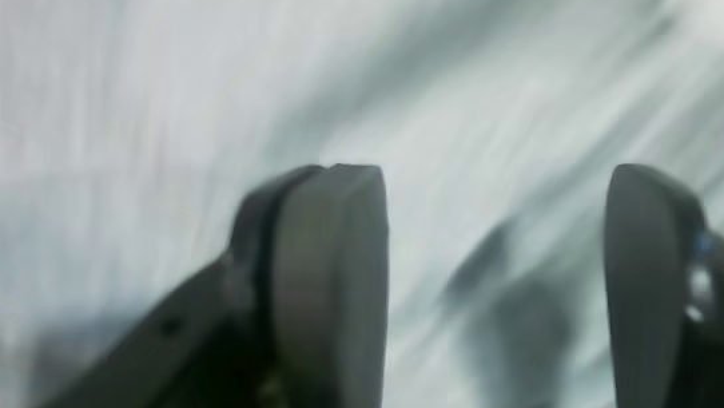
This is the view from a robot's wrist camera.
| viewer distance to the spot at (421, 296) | 14.7 cm. |
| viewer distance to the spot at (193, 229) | 14.3 cm. |
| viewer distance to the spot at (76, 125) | 14.1 cm. |
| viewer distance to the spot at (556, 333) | 15.0 cm. |
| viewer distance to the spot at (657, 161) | 15.2 cm. |
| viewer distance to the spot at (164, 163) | 14.2 cm. |
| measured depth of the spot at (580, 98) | 15.0 cm. |
